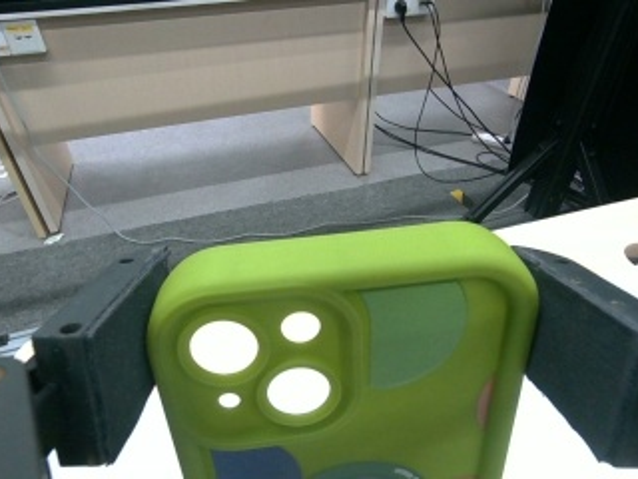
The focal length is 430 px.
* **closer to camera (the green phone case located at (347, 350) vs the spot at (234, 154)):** The green phone case located at (347, 350)
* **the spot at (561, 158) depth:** 136 centimetres
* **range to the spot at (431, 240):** 9 centimetres
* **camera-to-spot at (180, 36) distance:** 130 centimetres
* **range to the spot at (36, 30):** 113 centimetres
